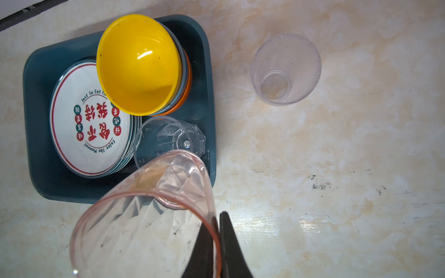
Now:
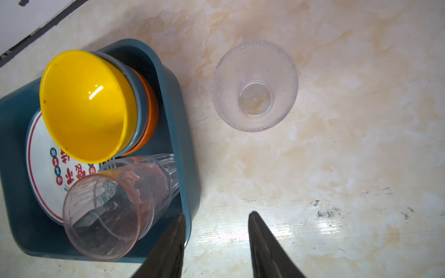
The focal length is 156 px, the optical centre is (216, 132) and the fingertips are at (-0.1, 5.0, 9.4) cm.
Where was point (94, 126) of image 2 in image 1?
[136, 85]
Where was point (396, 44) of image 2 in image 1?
[391, 58]
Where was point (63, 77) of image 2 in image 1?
[121, 37]
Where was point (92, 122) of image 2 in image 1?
[135, 81]
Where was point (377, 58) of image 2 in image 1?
[375, 68]
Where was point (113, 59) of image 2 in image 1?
[168, 29]
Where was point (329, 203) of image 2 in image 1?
[323, 178]
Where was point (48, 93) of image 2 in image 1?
[105, 48]
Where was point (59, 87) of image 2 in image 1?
[116, 45]
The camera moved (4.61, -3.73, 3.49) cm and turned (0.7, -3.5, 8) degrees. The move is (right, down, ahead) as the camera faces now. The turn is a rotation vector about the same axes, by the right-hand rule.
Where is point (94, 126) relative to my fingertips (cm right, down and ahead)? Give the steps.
In image 1: (136, 85)
Lens distortion: small
With the camera's turn undone = (136, 85) rotated by (-0.7, 3.5, -8) degrees = (143, 99)
Shift in x = 143 - 94 = 49 px
Pixels from centre = 143 - 216 = -73 px
Depth = (focal length * move right - pixels from centre * move ahead) / shift = (156 * 4.61 - (-73) * 3.49) / 49 = (719.16 - (-254.77)) / 49 = 973.93 / 49 = 19.9 cm
Right of the camera ~ -15.5 cm
Down from the camera ~ -0.6 cm
From the fingertips = (right, down, depth) - fingertips = (-15.5, -0.6, 19.9) - (-0.1, 5.0, 9.4) = (-15.4, -5.6, 10.5) cm
Between the fingers? no
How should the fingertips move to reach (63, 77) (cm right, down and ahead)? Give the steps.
In image 1: (121, 37)
Lens distortion: small
With the camera's turn undone = (121, 37) rotated by (-0.7, 3.5, -8) degrees = (123, 56)
Shift in x = 123 - 63 = 60 px
Pixels from centre = 123 - 216 = -93 px
Depth = (focal length * move right - pixels from centre * move ahead) / shift = (156 * 4.61 - (-93) * 3.49) / 60 = (719.16 - (-324.57)) / 60 = 1043.73 / 60 = 17.4 cm
Right of the camera ~ -17.1 cm
Down from the camera ~ -5.6 cm
From the fingertips = (right, down, depth) - fingertips = (-17.1, -5.6, 17.4) - (-0.1, 5.0, 9.4) = (-17.0, -10.6, 8.0) cm
Between the fingers? no
